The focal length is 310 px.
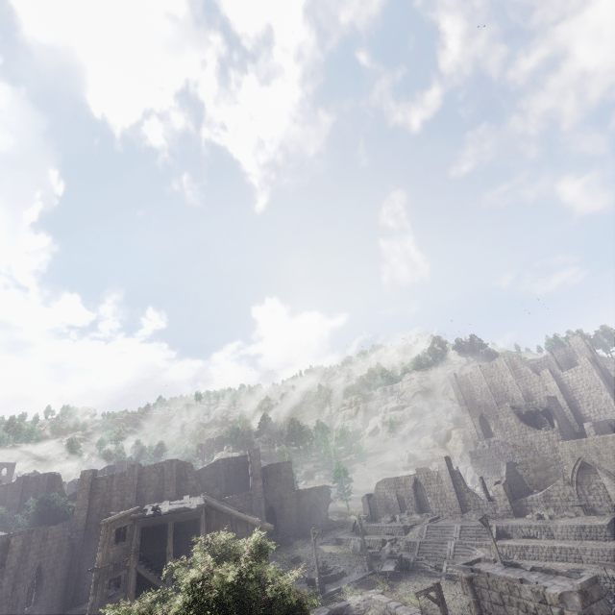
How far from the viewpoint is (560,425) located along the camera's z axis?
38781 mm

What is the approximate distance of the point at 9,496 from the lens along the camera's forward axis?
52.5 metres

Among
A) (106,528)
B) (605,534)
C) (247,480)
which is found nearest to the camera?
(106,528)

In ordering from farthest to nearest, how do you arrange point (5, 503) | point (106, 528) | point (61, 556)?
point (5, 503) > point (61, 556) > point (106, 528)

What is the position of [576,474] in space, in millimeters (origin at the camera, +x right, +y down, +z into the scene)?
(24552, 15241, 28109)

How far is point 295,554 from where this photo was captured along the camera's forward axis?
38469 millimetres

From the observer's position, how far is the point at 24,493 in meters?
52.6

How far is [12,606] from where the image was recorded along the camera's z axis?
963 inches

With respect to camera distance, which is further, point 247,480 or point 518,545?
point 247,480

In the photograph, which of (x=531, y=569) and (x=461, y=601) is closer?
(x=531, y=569)

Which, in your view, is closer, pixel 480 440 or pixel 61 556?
pixel 61 556

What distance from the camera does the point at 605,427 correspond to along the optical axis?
1264 inches

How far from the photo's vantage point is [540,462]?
38.4m

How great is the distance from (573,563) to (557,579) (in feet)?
48.8

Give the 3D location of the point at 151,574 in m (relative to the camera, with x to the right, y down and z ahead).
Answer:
(-10.85, 18.52, 21.36)

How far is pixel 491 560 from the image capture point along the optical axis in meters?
17.1

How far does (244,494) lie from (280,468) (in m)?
14.8

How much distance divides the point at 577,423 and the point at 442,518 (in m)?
24.5

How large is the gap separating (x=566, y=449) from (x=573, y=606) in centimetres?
2158

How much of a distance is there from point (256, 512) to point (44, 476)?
4349 centimetres

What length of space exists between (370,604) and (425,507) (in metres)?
18.7

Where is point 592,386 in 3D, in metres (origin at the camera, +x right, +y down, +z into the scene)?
(39.55, 11.01, 42.69)

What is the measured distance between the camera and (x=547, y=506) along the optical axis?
2942 cm
